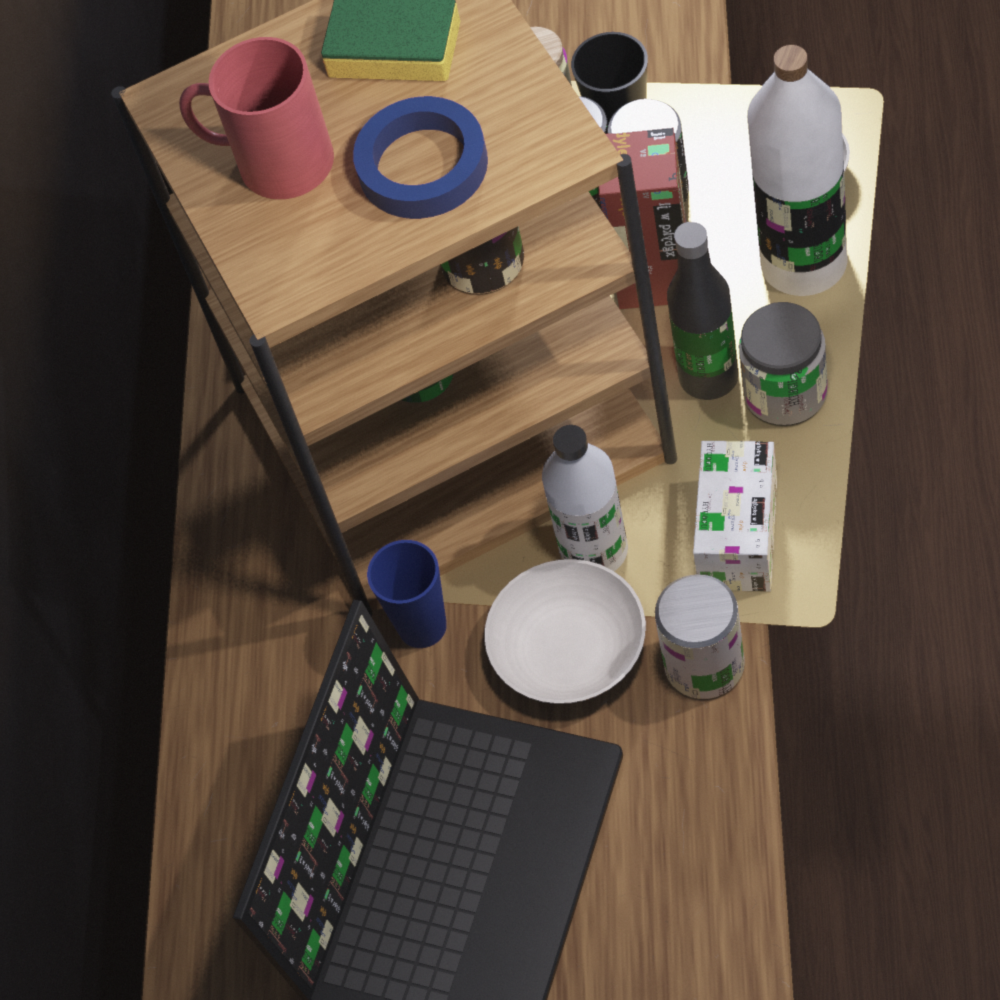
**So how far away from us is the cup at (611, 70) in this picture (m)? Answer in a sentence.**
Looking through the camera, the cup at (611, 70) is about 2.64 metres away.

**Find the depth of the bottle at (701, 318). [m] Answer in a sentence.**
In this image, the depth of the bottle at (701, 318) is roughly 2.37 metres.

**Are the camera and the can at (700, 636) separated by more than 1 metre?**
yes

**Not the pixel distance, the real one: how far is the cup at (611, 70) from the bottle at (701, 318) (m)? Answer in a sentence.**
The estimated distance from the bottle at (701, 318) to the cup at (611, 70) is 0.39 metres.

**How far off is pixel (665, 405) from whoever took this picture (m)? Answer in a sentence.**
Looking through the camera, pixel (665, 405) is about 2.37 metres away.

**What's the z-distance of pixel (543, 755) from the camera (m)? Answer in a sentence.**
From the viewpoint of this photo, pixel (543, 755) is 2.30 metres away.

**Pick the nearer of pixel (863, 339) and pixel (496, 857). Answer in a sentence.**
Comparing how far pixel (863, 339) and pixel (496, 857) are from the camera, the nearer is pixel (496, 857).

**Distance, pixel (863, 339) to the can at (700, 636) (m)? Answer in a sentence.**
The distance from pixel (863, 339) to the can at (700, 636) is 1.23 metres.

